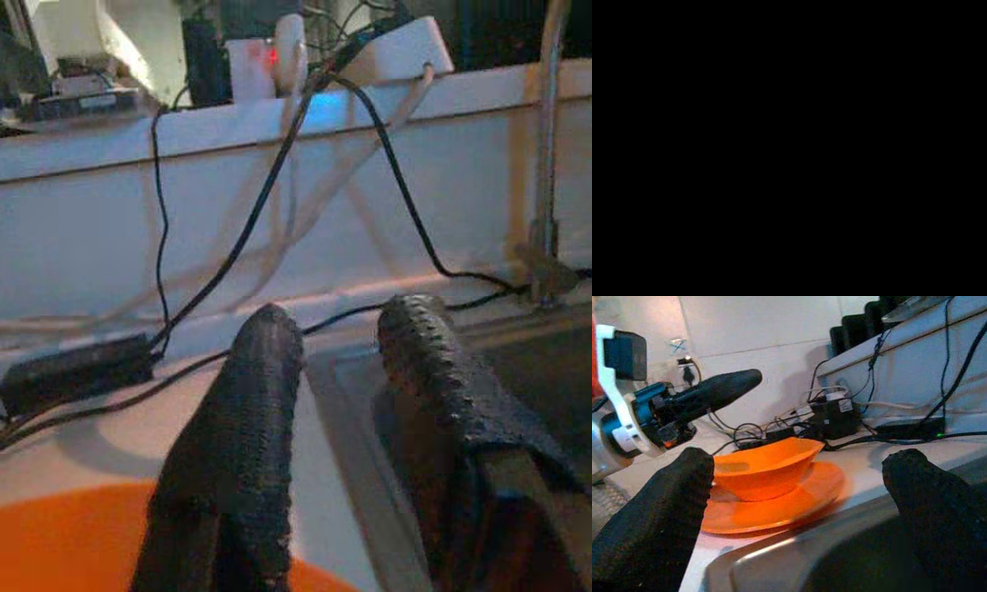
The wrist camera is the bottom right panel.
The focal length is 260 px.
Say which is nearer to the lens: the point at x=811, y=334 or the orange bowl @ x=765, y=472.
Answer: the orange bowl @ x=765, y=472
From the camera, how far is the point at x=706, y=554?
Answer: about 256 millimetres
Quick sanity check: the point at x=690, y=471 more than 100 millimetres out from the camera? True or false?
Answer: false
